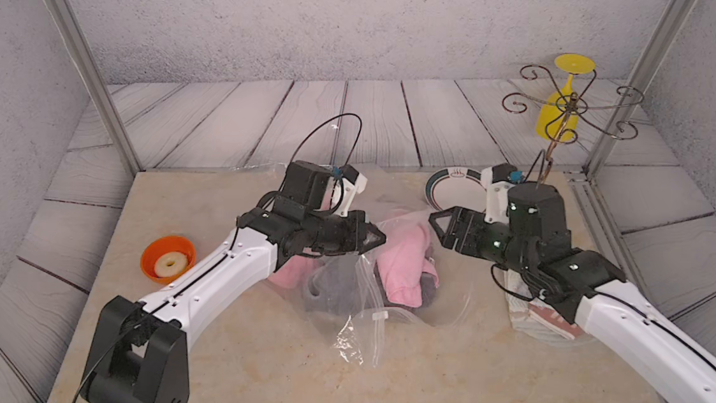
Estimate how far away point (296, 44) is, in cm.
101.7
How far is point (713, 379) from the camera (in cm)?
44.7
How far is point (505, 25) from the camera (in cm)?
98.7
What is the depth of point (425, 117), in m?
1.158
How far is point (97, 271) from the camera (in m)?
1.050
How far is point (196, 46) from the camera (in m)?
1.017
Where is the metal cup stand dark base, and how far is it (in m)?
(572, 106), 0.903 m
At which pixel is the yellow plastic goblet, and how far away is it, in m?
(559, 118), 0.899 m
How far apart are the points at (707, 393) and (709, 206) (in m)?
0.587
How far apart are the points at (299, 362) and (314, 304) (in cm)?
12.7
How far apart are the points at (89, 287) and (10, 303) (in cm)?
22.9
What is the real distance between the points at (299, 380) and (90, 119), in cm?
73.0
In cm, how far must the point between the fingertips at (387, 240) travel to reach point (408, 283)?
10.2
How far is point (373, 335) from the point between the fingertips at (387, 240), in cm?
16.2
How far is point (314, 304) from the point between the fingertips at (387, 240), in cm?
18.0
